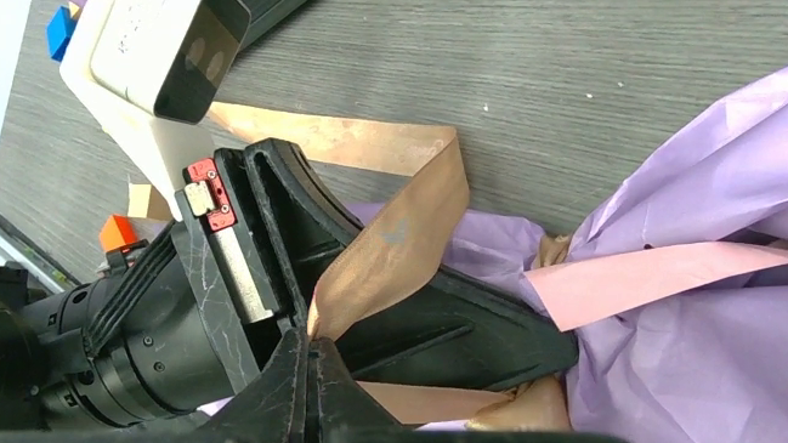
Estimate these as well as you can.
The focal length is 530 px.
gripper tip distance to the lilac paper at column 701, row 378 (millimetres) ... 134
